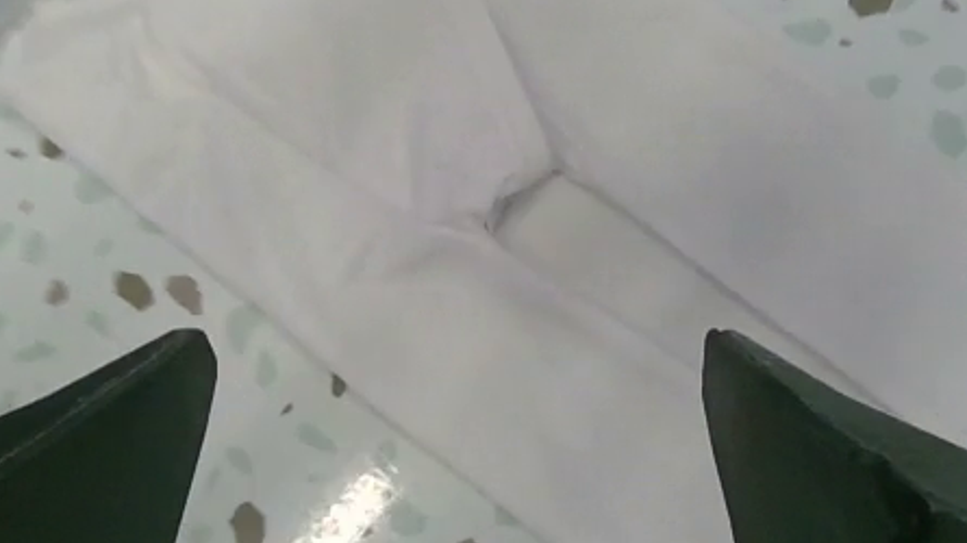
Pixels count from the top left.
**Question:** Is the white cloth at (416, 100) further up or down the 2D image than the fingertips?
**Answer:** Up.

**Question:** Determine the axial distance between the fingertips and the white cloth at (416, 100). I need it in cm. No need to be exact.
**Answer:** Around 21 centimetres.

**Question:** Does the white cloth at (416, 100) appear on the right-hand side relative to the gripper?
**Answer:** No.

